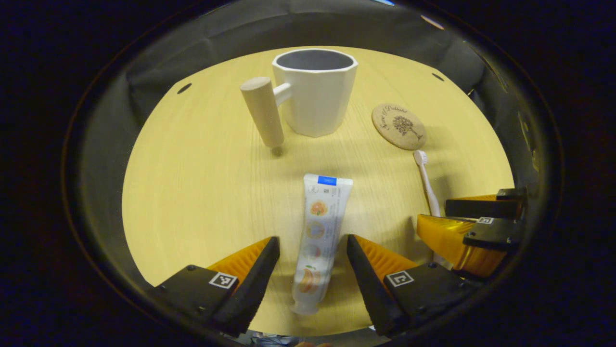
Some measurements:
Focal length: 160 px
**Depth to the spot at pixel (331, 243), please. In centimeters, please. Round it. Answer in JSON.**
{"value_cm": 14}

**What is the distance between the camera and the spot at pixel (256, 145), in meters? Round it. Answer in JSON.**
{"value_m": 0.19}

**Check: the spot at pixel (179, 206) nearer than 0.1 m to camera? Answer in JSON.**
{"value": false}

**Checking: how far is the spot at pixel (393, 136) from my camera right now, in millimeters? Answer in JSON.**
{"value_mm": 182}

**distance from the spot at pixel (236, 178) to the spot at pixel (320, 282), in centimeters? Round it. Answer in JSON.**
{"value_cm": 16}

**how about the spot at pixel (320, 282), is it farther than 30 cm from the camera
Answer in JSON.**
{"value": false}

